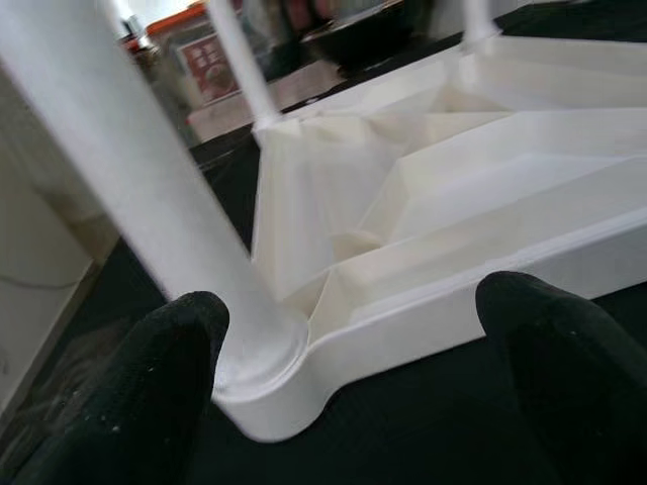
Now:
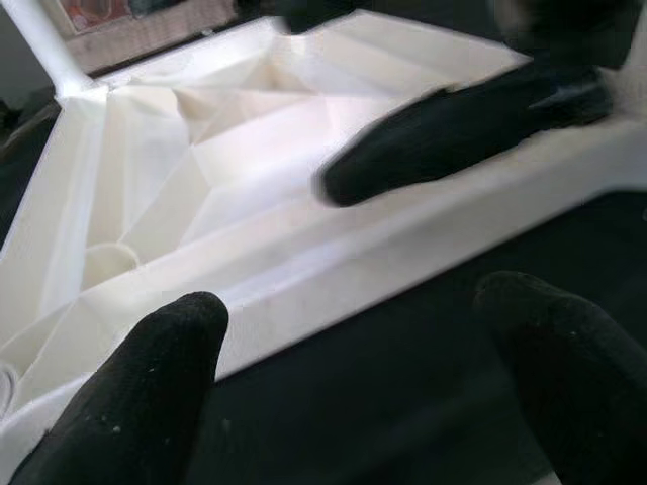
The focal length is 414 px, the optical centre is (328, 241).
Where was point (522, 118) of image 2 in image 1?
out of view
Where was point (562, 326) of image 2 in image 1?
on the gripper
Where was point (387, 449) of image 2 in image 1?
out of view
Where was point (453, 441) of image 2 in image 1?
out of view
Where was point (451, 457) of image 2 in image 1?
out of view
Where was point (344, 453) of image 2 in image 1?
out of view
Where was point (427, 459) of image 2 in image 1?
out of view
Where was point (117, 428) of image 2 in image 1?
on the gripper
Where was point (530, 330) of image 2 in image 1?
on the gripper
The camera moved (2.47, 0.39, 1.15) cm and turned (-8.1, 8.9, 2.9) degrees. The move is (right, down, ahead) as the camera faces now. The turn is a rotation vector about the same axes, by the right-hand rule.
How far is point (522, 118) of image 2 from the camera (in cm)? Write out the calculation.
Match in image 1: out of view, so can't triangulate
Depth by eye: about 9.7 cm
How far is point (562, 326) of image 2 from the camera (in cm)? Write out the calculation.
Match in image 1: it moves with the camera, so can't triangulate
Depth by eye: about 7.0 cm
